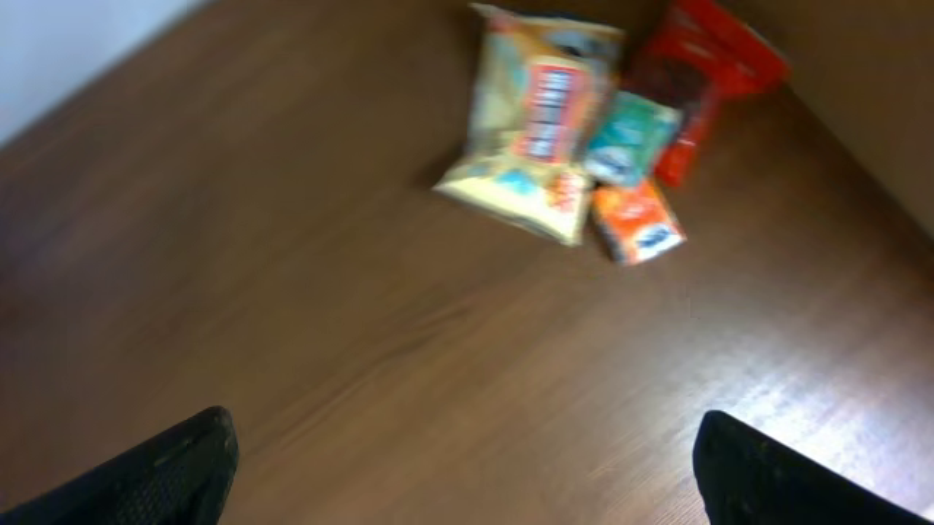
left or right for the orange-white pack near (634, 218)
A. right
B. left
A
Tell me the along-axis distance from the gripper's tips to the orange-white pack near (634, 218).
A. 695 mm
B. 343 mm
B
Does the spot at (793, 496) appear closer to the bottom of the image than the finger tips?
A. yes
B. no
A
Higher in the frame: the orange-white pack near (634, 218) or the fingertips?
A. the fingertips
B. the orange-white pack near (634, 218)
B
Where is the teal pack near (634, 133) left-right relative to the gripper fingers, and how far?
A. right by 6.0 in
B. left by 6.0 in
A
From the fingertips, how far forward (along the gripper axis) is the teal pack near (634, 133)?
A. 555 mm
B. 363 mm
B
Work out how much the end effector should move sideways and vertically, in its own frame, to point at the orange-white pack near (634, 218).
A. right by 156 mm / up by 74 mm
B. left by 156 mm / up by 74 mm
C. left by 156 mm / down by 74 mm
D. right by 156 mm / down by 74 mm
D
